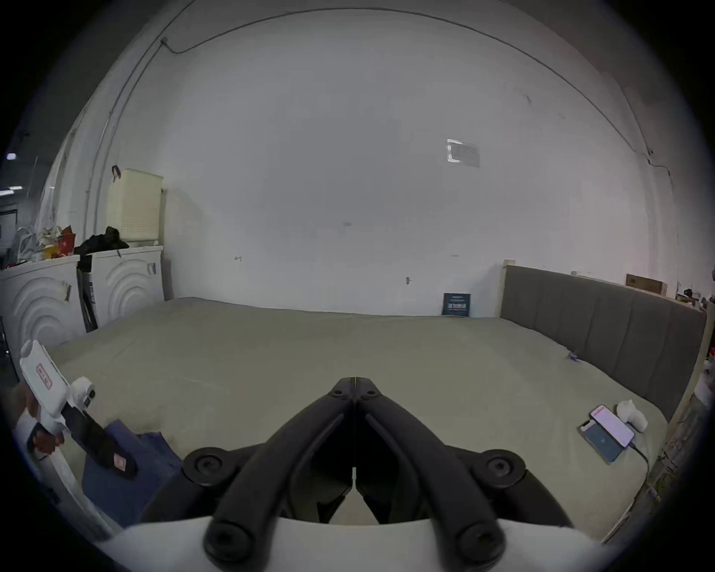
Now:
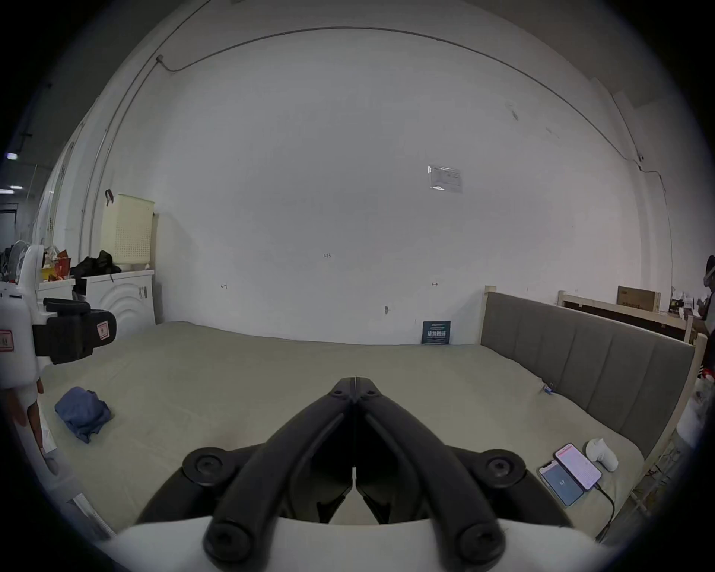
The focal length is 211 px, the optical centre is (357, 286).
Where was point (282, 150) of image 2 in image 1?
[299, 121]
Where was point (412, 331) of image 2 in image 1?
[432, 302]
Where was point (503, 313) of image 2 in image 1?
[523, 286]
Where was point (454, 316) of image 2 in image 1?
[473, 288]
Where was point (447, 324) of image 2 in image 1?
[467, 296]
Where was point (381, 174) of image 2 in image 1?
[401, 145]
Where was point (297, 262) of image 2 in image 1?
[316, 232]
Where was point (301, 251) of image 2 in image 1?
[320, 220]
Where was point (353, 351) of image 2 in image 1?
[375, 321]
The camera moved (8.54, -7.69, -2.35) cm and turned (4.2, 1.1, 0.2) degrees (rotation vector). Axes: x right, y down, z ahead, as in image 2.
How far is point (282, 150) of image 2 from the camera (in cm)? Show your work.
In image 1: (299, 121)
Lens distortion: too large to triangulate
Depth ~ 104.7 cm
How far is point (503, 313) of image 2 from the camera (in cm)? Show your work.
In image 1: (523, 286)
Lens distortion: too large to triangulate
Depth ~ 89.6 cm
